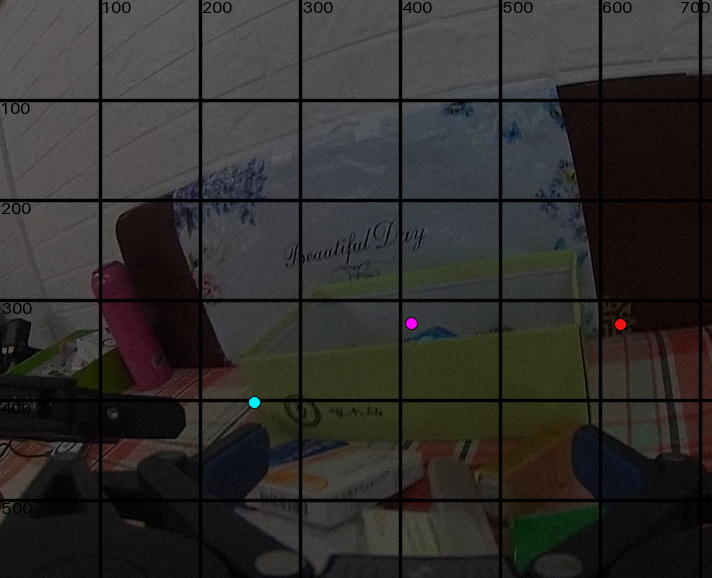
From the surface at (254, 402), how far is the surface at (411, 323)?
19.6 cm
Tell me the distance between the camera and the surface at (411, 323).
49.7 cm
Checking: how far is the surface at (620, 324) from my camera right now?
41.5 cm
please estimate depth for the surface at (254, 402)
51.2 cm
